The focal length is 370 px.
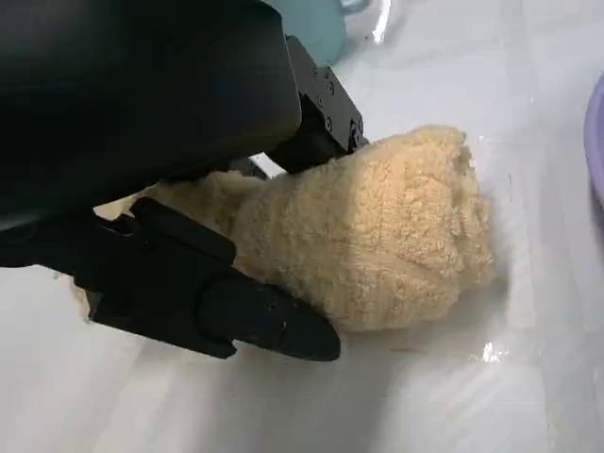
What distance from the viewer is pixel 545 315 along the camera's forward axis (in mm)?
117

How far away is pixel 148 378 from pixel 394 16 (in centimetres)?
30.3

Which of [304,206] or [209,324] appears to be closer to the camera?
[209,324]

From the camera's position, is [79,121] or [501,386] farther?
[501,386]

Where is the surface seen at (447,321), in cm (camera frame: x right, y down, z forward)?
(4.9, 3.3, 12.9)

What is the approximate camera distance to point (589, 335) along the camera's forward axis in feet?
0.356

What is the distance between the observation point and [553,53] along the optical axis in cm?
18.8

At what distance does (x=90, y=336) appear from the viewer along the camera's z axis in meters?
0.212

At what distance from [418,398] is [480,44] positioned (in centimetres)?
20.5

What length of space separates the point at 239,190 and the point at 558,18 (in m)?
0.206

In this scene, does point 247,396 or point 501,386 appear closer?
point 501,386

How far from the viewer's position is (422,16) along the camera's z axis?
27.1 cm

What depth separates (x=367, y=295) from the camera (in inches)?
4.34

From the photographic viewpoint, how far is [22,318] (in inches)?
10.16

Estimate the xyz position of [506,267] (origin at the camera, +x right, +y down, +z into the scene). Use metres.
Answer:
(0.071, 0.014, 0.132)

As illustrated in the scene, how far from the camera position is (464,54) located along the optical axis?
0.221m

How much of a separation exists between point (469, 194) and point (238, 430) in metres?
0.117

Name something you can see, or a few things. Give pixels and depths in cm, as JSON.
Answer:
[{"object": "towel", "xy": [396, 235], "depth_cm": 10.6}]
